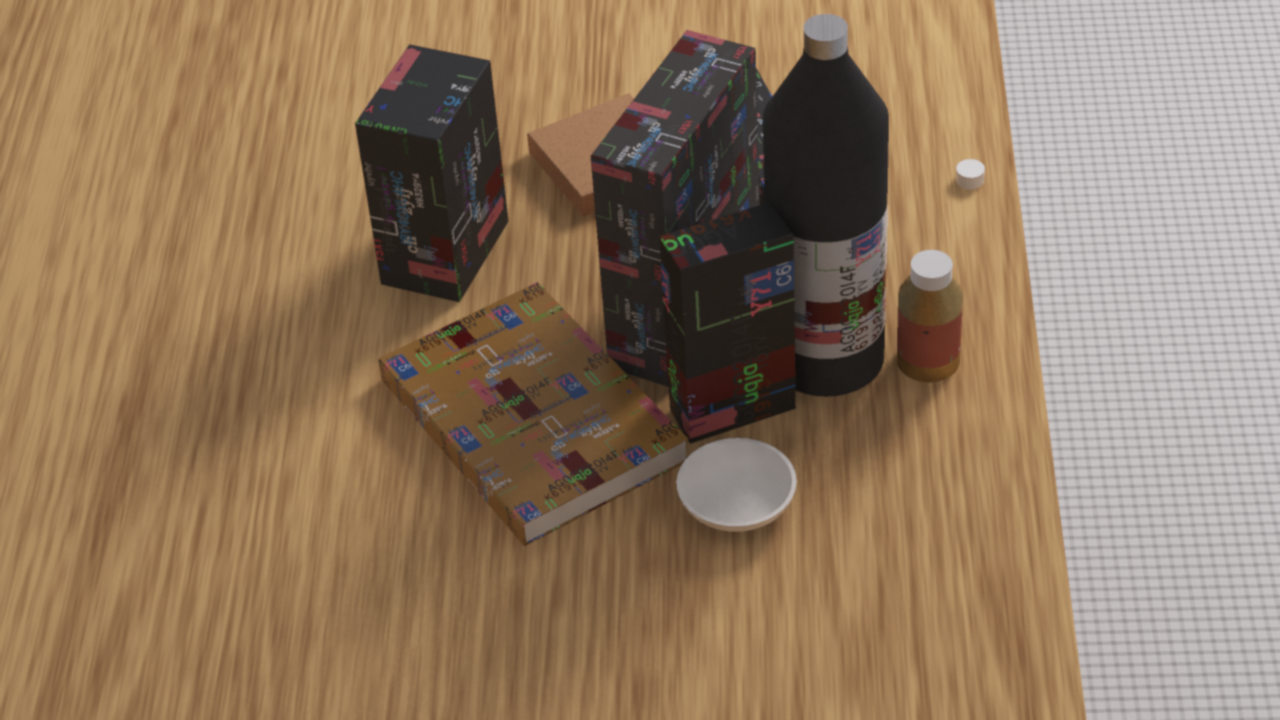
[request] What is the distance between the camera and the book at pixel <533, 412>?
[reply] 1.97 metres
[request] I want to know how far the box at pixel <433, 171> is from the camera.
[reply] 2.00 metres
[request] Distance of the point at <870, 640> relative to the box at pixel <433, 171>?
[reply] 0.49 metres
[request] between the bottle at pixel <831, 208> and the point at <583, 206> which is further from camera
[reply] The point at <583, 206>
